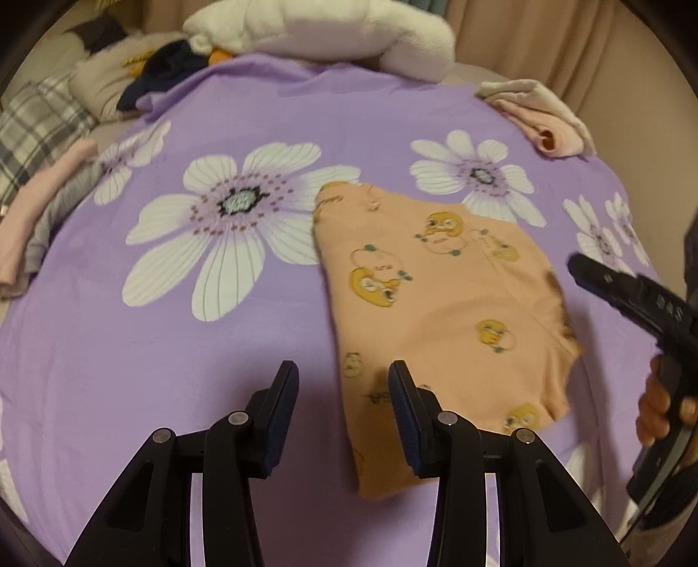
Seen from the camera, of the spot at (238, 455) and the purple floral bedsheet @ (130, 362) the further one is the purple floral bedsheet @ (130, 362).
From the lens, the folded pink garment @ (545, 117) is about 35.1 cm away.
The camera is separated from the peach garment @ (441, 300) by 17.4 cm.
